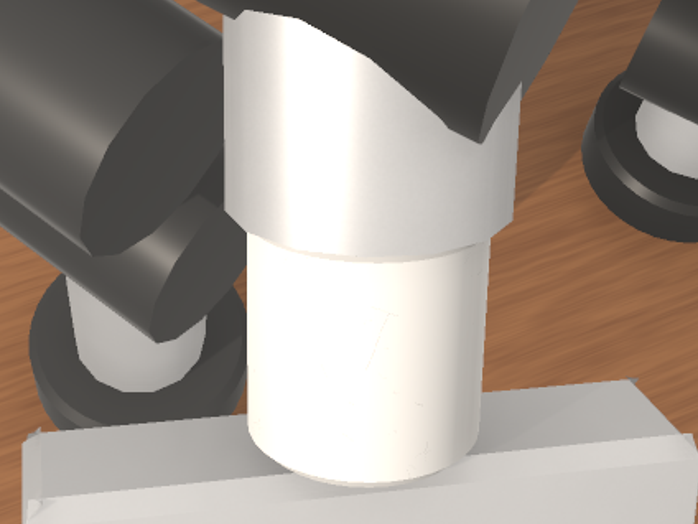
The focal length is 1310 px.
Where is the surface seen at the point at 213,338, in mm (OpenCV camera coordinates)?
(-65, 36, 625)

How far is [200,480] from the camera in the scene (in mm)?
280

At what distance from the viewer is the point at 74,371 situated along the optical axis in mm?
609

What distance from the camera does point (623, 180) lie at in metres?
0.700

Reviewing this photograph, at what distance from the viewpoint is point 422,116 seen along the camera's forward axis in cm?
24.3

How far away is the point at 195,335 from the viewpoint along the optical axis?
59.1 centimetres

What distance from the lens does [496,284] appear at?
69.7cm

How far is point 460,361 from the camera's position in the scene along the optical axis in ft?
0.902

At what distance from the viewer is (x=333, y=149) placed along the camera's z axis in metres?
0.246

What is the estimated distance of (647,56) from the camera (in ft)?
2.089
